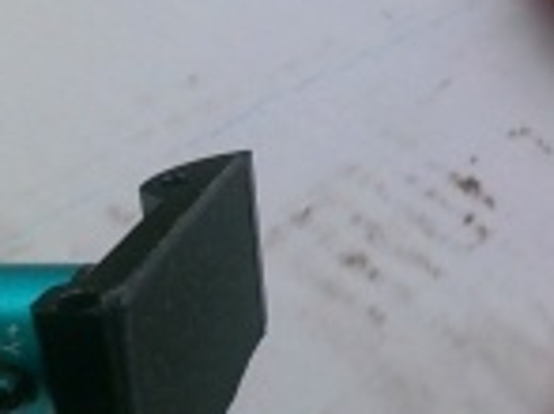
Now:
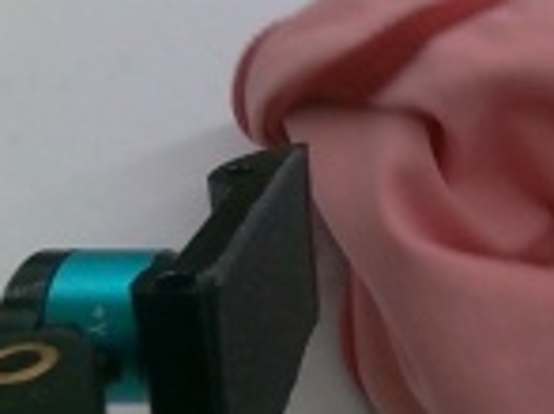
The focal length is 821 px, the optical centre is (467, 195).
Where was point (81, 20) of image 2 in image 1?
out of view
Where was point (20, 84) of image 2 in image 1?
out of view
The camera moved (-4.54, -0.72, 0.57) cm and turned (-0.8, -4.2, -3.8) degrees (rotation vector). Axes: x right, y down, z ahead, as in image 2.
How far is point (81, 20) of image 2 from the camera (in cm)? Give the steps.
Match in image 1: out of view, so can't triangulate
Depth by eye: about 23.1 cm
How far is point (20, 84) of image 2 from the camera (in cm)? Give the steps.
Match in image 1: out of view, so can't triangulate
Depth by eye: about 21.1 cm
